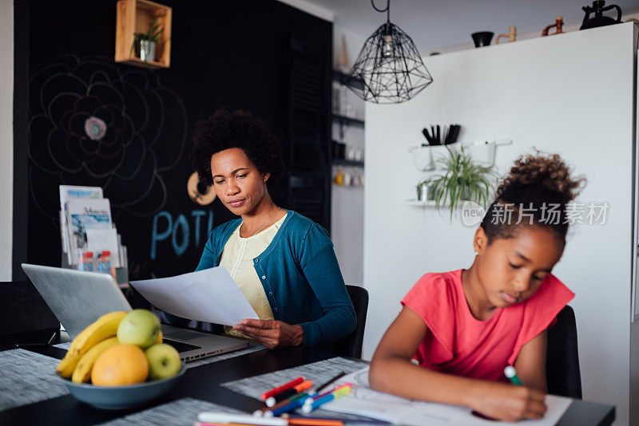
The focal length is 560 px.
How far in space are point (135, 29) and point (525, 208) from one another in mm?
2621

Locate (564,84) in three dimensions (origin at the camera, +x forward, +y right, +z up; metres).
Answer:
(2.98, 1.30, 0.68)

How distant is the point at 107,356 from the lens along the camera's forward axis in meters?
0.93

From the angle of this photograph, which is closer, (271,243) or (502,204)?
(502,204)

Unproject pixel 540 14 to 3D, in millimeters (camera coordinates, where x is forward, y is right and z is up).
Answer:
(4973, 1958, 1760)

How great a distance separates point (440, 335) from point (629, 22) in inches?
93.3

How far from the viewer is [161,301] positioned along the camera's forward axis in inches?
57.7

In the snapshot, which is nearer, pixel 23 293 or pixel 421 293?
pixel 421 293

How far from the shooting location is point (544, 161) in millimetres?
1191

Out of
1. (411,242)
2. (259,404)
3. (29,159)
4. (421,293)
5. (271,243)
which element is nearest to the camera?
(259,404)

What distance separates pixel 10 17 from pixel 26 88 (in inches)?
14.5

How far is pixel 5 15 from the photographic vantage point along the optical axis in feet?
9.01

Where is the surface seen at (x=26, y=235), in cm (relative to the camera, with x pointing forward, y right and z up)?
(273, -143, -11)

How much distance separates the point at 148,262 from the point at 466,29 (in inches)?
149

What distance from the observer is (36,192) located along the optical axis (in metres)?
2.77

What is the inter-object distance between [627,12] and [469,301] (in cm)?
479

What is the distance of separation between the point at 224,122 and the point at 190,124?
1.78m

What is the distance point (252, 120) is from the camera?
1.97 metres

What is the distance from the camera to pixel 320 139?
4758 mm

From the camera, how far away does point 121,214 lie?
125 inches

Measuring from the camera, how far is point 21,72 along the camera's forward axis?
2.76m

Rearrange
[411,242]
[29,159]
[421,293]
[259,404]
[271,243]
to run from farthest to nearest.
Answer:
[411,242], [29,159], [271,243], [421,293], [259,404]

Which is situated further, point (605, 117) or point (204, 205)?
point (204, 205)
